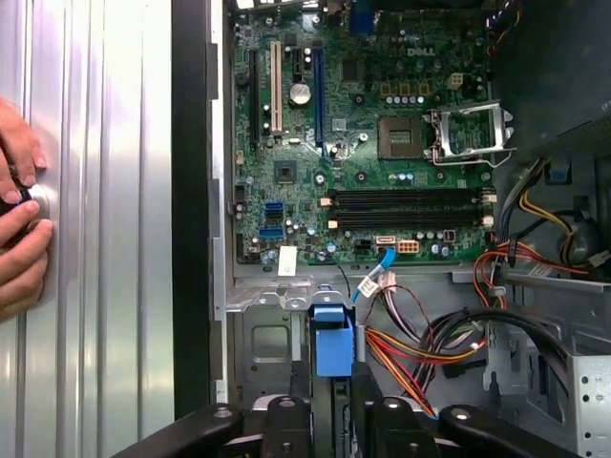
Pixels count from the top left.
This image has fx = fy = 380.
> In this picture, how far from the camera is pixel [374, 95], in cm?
I'd say 36.2 centimetres.
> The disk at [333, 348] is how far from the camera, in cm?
Maybe 21.4 centimetres.
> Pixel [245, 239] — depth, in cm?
That's 35.5 centimetres.
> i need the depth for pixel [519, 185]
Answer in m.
0.345 metres or so.
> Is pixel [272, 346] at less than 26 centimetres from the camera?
No.
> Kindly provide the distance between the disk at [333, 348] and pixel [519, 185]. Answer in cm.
That's roughly 25.0 centimetres.
